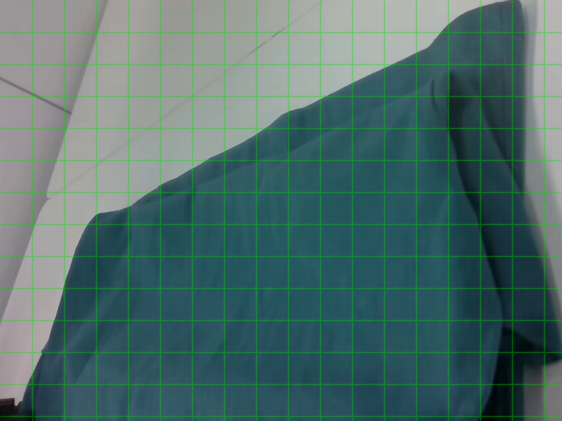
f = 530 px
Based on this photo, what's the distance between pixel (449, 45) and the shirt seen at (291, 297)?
16.8 cm
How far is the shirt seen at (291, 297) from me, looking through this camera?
31.3 cm
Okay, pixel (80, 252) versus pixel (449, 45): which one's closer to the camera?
Pixel (449, 45)
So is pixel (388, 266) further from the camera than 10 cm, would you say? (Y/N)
Y
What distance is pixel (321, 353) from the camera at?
27.4 cm
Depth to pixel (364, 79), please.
34.9 cm
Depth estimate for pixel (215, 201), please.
42.9 cm
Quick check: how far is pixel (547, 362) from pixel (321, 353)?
11.1 cm
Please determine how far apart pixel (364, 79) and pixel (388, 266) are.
14.3 cm
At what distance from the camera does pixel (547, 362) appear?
19.6 cm
